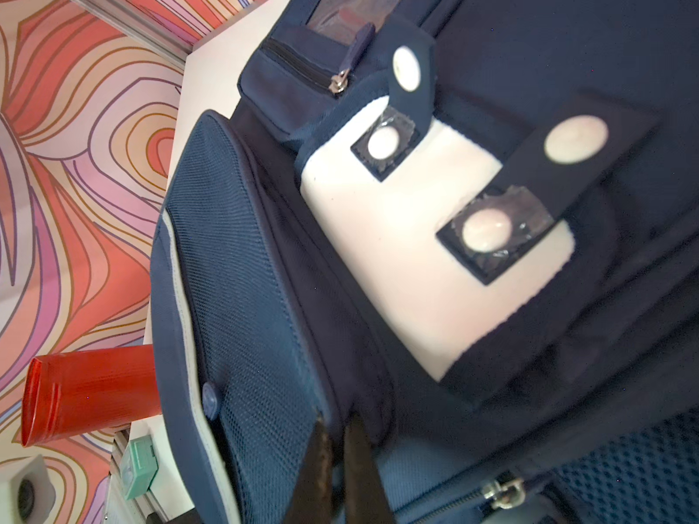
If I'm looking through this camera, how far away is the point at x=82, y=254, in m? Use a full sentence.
Along the camera's viewing axis, the point at x=82, y=254 is 0.508 m out.
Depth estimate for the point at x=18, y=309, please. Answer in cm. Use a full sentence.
The point at x=18, y=309 appears at a camera distance of 45.6 cm.
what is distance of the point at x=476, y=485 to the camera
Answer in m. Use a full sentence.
The point at x=476, y=485 appears at a camera distance of 0.098 m.
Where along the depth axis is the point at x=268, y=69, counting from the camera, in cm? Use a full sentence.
Looking through the camera, the point at x=268, y=69 is about 19.2 cm away.
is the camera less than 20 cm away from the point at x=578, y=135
Yes.
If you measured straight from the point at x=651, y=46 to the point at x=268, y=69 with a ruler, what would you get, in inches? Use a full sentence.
The distance separating the point at x=651, y=46 and the point at x=268, y=69 is roughly 7.3 in.
